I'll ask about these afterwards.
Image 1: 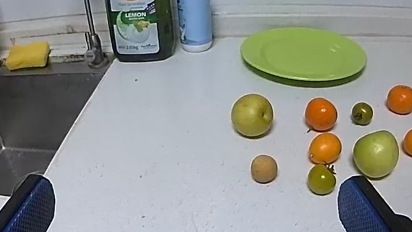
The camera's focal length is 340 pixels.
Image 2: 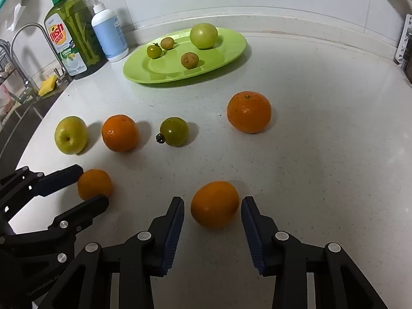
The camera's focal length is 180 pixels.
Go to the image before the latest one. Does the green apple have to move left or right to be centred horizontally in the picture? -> Left
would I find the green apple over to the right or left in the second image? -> Left
